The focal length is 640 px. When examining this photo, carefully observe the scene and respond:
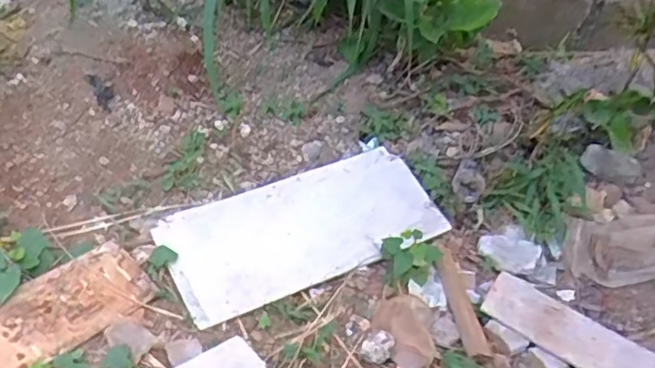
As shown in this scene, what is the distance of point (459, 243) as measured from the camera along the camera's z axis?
1299mm

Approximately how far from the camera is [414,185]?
52.06 inches

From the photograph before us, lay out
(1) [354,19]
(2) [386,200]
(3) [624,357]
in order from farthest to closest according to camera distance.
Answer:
(1) [354,19] → (2) [386,200] → (3) [624,357]

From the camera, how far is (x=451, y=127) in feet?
4.808

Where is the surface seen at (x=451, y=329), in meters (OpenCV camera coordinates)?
(0.221, 0.259, 1.121)

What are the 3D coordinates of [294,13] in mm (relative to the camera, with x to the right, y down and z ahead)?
(-78, -404, 1517)

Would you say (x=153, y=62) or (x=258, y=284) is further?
(x=153, y=62)

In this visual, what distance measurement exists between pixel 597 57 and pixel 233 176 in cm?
116.5

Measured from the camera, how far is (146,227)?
113.9 centimetres

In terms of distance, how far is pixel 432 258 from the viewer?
1190 mm

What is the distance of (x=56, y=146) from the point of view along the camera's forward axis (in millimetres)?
1217

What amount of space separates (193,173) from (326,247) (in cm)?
30.0

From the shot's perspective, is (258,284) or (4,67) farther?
(4,67)

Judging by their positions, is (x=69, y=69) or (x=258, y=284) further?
(x=69, y=69)

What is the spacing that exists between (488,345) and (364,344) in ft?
0.741

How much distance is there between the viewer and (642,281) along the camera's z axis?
4.165 feet

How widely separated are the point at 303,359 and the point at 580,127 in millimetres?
899

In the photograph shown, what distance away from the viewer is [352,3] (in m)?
1.406

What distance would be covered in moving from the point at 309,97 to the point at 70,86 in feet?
1.656

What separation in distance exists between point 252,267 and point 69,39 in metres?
0.687

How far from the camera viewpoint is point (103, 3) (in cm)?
152.0

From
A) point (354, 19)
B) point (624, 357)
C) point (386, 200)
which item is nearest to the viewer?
point (624, 357)

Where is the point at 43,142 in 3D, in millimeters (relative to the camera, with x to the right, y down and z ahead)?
(-539, -79, 1213)
